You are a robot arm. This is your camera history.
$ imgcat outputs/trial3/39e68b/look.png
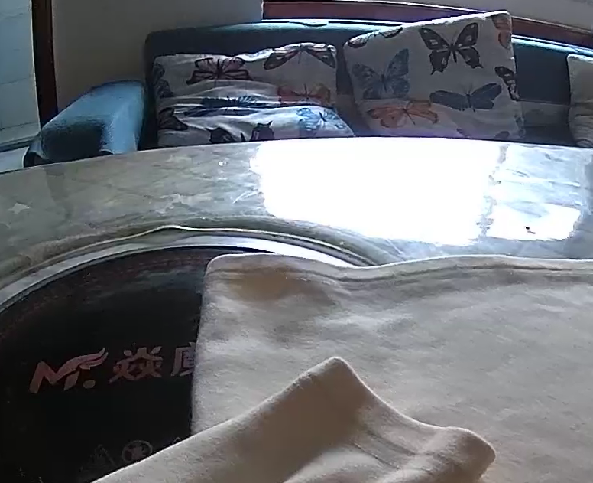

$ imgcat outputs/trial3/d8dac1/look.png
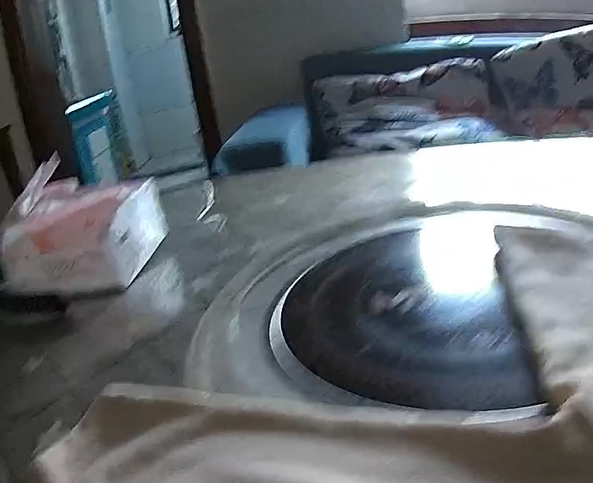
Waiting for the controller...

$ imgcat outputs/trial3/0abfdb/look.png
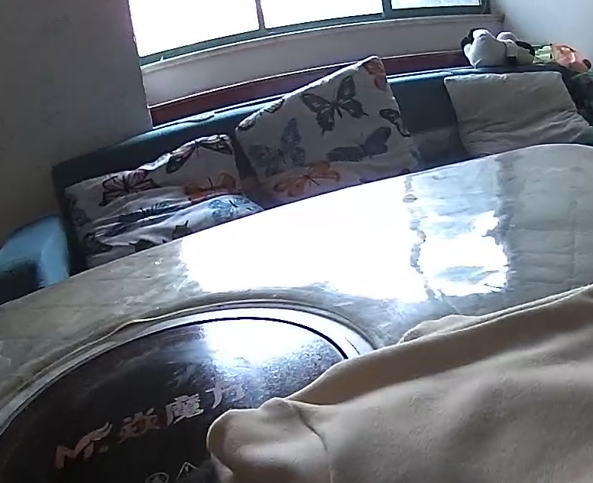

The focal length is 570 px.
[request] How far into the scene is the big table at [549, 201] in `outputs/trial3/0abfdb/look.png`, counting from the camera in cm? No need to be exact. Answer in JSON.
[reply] {"estimate_cm": 49}
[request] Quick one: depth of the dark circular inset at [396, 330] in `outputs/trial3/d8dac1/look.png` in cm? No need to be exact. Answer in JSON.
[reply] {"estimate_cm": 30}
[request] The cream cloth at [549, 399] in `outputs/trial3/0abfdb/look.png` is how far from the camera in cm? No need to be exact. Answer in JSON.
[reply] {"estimate_cm": 18}
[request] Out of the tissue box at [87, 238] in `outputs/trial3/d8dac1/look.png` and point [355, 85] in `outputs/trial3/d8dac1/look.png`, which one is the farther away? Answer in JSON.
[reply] {"estimate": "point [355, 85] in `outputs/trial3/d8dac1/look.png`"}
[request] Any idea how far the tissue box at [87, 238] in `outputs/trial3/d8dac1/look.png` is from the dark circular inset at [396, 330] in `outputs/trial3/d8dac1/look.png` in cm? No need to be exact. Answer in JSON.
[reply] {"estimate_cm": 26}
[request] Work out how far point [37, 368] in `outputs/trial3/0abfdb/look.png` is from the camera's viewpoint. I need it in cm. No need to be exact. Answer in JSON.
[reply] {"estimate_cm": 38}
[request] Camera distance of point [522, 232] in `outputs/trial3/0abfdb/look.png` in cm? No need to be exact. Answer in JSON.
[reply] {"estimate_cm": 42}
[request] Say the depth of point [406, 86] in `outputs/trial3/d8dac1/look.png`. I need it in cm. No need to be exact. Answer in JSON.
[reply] {"estimate_cm": 188}
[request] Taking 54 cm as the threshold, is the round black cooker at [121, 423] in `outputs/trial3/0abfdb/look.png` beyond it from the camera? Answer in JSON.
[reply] {"estimate": false}
